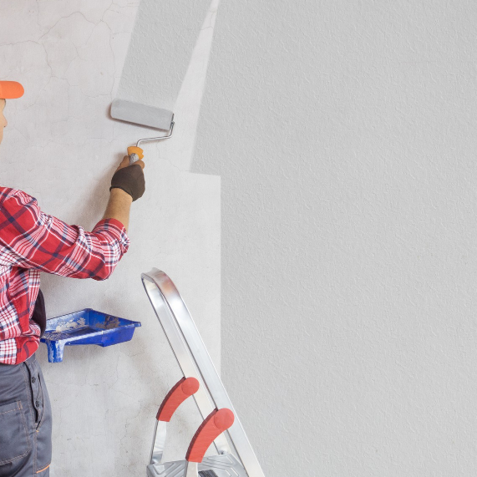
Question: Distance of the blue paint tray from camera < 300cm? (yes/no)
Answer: Yes.

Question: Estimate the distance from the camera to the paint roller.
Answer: About 201cm.

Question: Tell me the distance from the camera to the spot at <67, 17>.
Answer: About 200cm.

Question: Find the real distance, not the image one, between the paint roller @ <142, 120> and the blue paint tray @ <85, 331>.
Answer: About 60cm.

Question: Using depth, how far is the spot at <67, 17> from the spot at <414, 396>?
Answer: About 146cm.

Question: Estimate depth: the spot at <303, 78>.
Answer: About 202cm.

